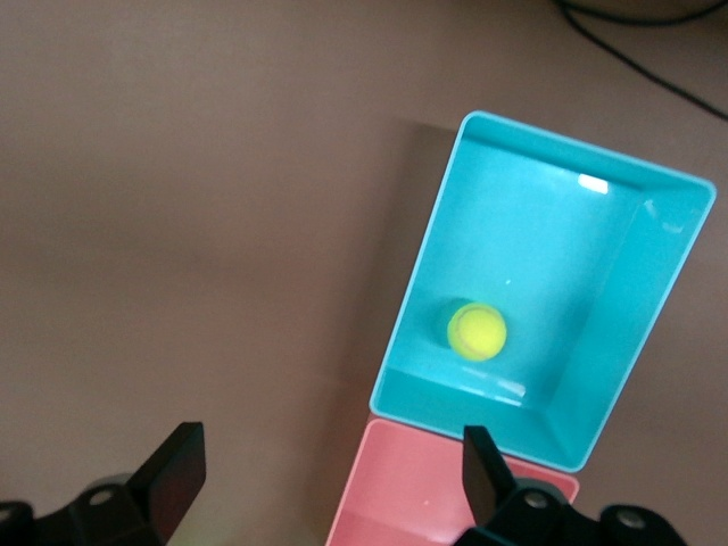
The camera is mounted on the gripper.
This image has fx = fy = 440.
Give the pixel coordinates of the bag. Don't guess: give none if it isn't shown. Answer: none
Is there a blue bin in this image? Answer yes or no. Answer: Yes
